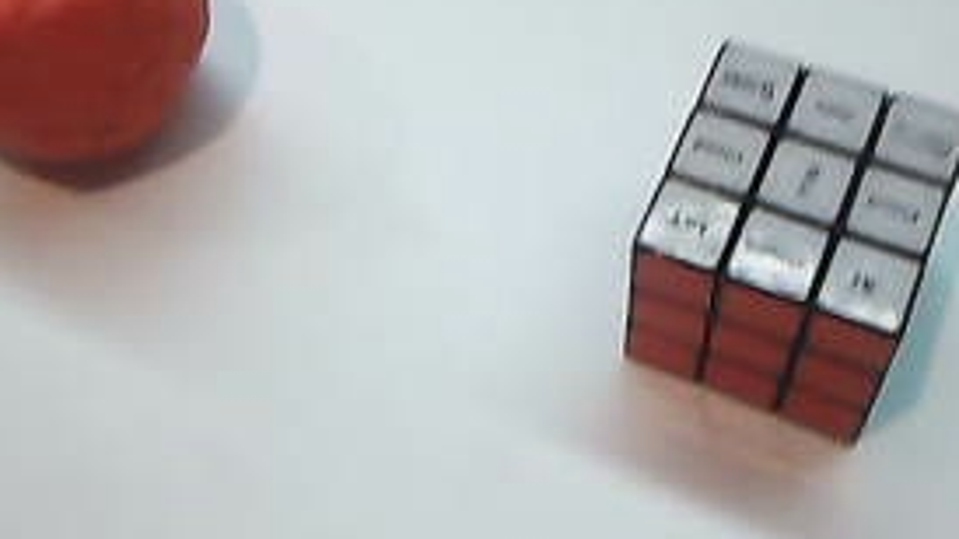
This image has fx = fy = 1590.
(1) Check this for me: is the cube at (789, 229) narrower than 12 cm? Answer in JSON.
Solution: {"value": true}
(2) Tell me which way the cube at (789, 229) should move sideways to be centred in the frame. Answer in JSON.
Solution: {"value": "left"}
